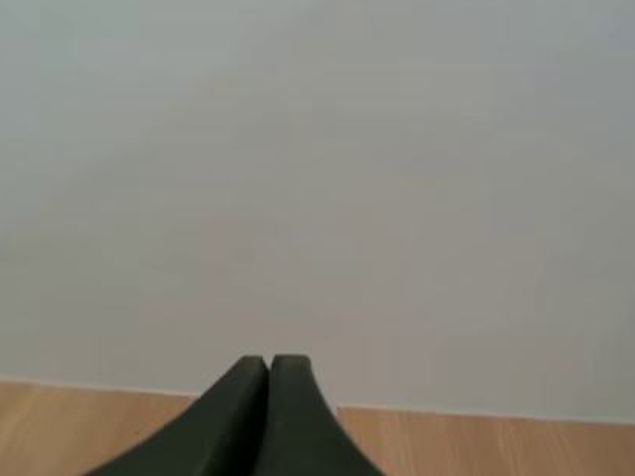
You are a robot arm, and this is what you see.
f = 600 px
Pixel x=428, y=252 has a depth from the camera of 16 inches.
In this image, the depth of pixel x=56, y=427 is roughly 17 inches.
Of pixel x=404, y=393 and pixel x=315, y=435, the more distant from the viewpoint is pixel x=404, y=393.
Measured from the camera, pixel x=258, y=308 is 17 inches away.
The range from the camera to pixel x=499, y=306 is 17 inches.
The distance separating pixel x=404, y=393 and pixel x=56, y=427 is roughly 10 inches.
Going straight from pixel x=258, y=308 to pixel x=315, y=435 covers 14 inches.
